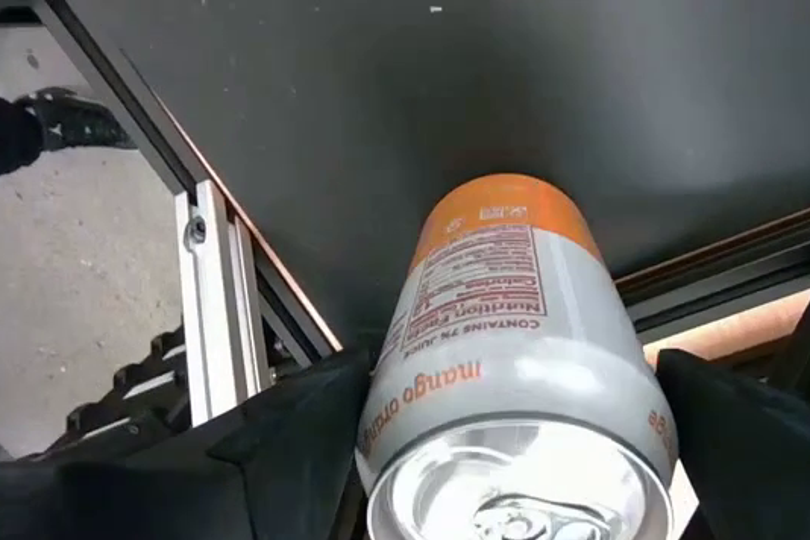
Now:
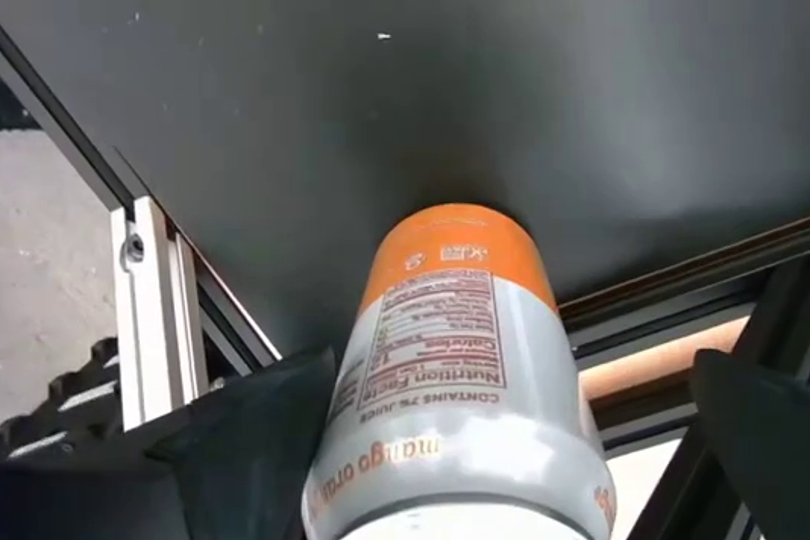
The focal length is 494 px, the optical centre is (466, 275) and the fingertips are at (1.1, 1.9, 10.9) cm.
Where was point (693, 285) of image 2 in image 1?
[756, 255]
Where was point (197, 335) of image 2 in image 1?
[257, 319]
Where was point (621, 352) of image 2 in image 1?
[683, 325]
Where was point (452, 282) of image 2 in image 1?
[492, 235]
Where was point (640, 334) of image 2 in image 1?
[703, 306]
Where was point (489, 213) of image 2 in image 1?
[527, 179]
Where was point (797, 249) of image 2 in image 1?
out of view
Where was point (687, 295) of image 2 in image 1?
[750, 265]
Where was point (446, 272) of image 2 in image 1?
[486, 228]
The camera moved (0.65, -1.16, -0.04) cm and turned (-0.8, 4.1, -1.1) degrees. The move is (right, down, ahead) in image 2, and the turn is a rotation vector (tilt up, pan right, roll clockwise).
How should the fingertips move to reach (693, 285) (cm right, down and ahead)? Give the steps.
Same point in image 1: (756, 255)
Lens distortion: small
Without the rotation = (756, 255) rotated by (0.8, -4.1, 1.1) degrees = (711, 254)
Parallax in y = 254 - 285 = -31 px
Pixels from centre = 254 - 275 = -21 px
Depth = (focal length * move down - pixels from centre * move ahead) / parallax = (494 * (-1.16) - (-21) * (-0.04)) / (-31) = (-573.04 - 0.84) / (-31) = -573.88 / (-31) = 18.5 cm
Right of the camera = (x - centre x) * depth / focal length = (693 - 466) * 18.5 / 494 = 8.5 cm
Down from the camera = (y - centre y) * depth / focal length = (285 - 275) * 18.5 / 494 = 0.4 cm
From the fingertips = (right, down, depth) - fingertips = (8.5, 0.4, 18.5) - (1.1, 1.9, 10.9) = (7.4, -1.5, 7.6) cm
Would the fingertips close on that exact spot? no
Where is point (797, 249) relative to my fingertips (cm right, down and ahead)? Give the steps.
Same point in image 1: out of view, so can't triangulate
Depth ≈ 18.0 cm
Right of the camera = (x - centre x) * depth / focal length = (797 - 466) * 18.0 / 494 = 12.1 cm
Down from the camera = (y - centre y) * depth / focal length = (249 - 275) * 18.0 / 494 = -0.9 cm
From the fingertips = (right, down, depth) - fingertips = (12.1, -0.9, 18.0) - (1.1, 1.9, 10.9) = (11.0, -2.8, 7.1) cm
Would the fingertips close on that exact spot? no
